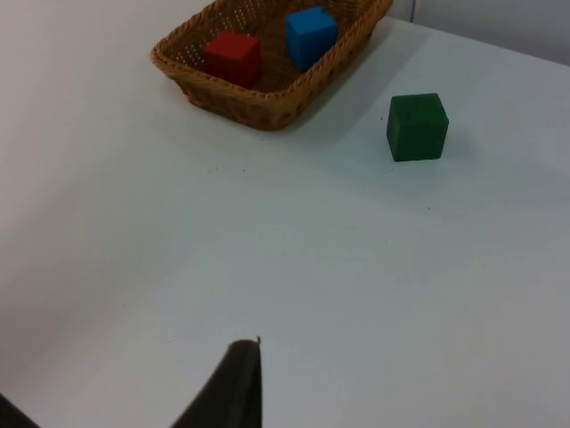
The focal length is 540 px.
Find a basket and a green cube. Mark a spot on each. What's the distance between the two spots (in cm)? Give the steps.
Basket: pixel (258, 106), depth ≈ 57.8 cm
Green cube: pixel (416, 127), depth ≈ 54.3 cm
Gap in the image plane ≈ 16.1 cm
Depth gap = 57.8 − 54.3 = 3.5 cm
Straight-line distance = √(gap in the image plane² + depth gap²) = √(16.1² + 3.5²) = 16.5 cm
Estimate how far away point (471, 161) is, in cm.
57.4
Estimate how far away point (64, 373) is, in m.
0.432
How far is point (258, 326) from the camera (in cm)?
45.2
